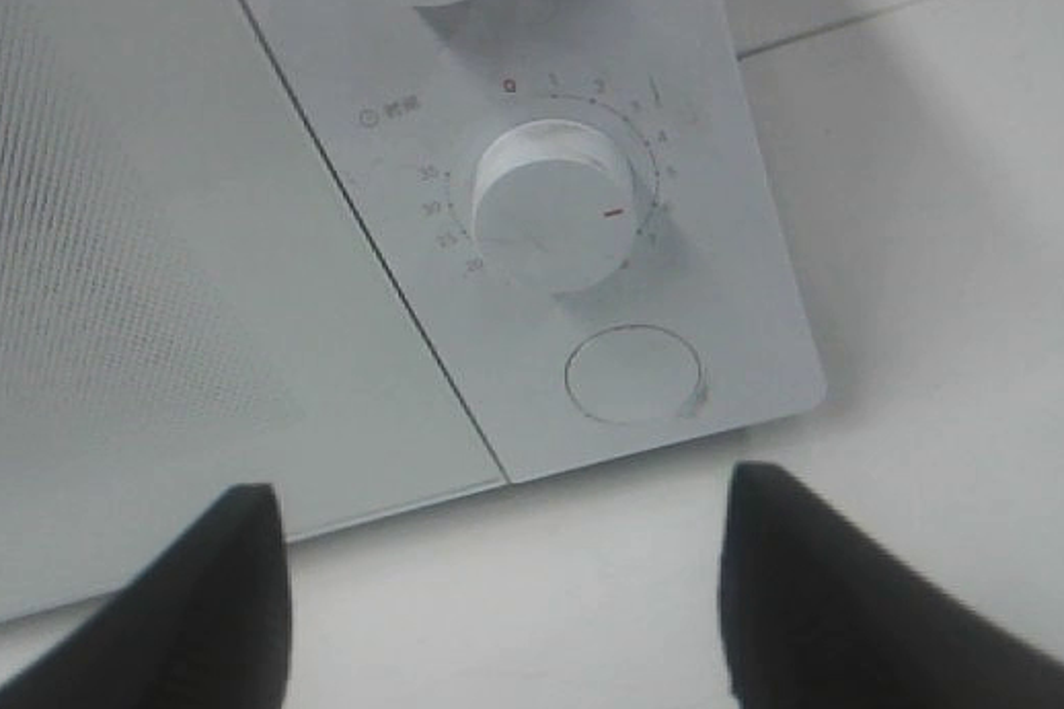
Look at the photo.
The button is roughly 3 centimetres across.
